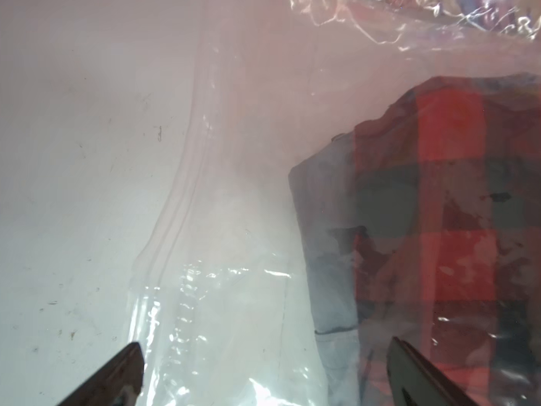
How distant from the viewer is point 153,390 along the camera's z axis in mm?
214

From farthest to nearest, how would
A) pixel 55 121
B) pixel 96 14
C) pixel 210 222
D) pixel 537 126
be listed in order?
pixel 96 14 > pixel 55 121 > pixel 210 222 > pixel 537 126

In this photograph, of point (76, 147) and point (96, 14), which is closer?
point (76, 147)

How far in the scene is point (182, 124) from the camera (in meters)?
0.279

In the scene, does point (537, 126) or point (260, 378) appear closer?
point (537, 126)

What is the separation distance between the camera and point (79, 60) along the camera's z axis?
304 millimetres

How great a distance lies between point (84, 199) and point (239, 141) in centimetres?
16.6

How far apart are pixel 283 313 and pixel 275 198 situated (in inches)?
3.98

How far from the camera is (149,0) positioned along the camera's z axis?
325mm

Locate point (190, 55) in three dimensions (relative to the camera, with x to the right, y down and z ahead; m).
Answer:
(-0.093, -0.158, 0.301)

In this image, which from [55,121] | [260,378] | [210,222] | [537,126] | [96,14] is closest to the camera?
[537,126]

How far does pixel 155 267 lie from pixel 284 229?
0.127 m

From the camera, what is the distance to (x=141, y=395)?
8.40 inches

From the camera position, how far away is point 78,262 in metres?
0.244

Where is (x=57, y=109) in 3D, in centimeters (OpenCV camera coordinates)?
(-23.6, -9.6, 28.8)

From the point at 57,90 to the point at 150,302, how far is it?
0.822 ft

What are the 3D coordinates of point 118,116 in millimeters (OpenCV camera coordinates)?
(-166, -87, 284)

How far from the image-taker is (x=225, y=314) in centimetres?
22.9

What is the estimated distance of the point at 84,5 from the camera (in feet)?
1.069

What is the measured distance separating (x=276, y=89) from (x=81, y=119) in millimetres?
216

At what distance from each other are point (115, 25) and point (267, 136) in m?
0.232

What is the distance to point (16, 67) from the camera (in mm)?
305

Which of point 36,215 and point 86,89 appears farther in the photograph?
point 86,89
